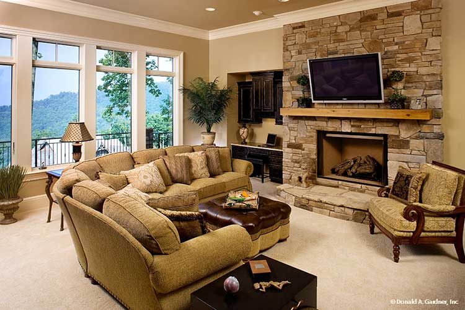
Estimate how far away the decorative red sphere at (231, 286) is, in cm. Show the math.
Opposite edges: (231, 276), (231, 293)
True size ≈ 10.3 cm
Apparent size = 293 - 276 = 17 px
Focal length ≈ 330 px
Depth = focal length · true size / apparent size = 330 · 10.3 / 17 = 199.9 cm
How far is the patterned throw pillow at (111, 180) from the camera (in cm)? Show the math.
Opposite edges: (97, 179), (128, 183)
True size ≈ 37.5 cm
Apparent size = √((128 - 97)² + (183 - 179)²) = 31 px
Depth = focal length · true size / apparent size = 330 · 37.5 / 31 = 399.2 cm
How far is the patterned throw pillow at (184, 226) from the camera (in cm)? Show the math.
Opposite edges: (156, 208), (209, 231)
True size ≈ 42.8 cm
Apparent size = √((209 - 156)² + (231 - 208)²) = 58 px
Depth = focal length · true size / apparent size = 330 · 42.8 / 58 = 243.5 cm
